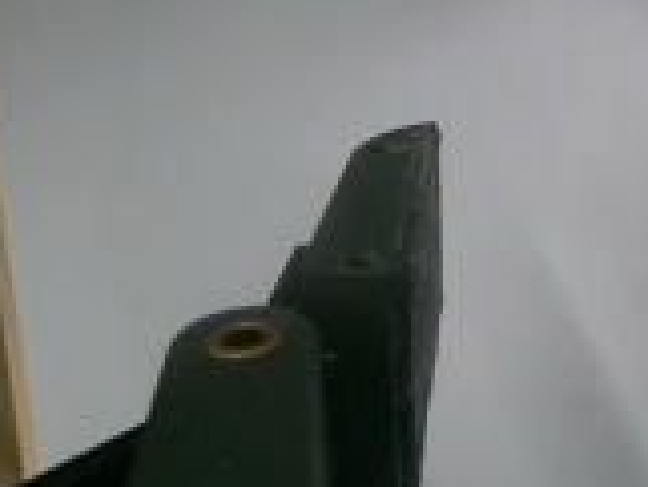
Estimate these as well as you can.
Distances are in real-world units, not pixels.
distance from pixel [472, 30] to pixel [106, 18] is roughly eleven centimetres
distance from pixel [6, 263] to pixel [501, 368] is roughly twelve centimetres
distance from pixel [42, 42] to pixel [517, 392] is roughly seventeen centimetres
Pixel [6, 263] has a depth from the camera of twenty-three centimetres.
Pixel [484, 460] appears at a camera distance of sixteen centimetres.
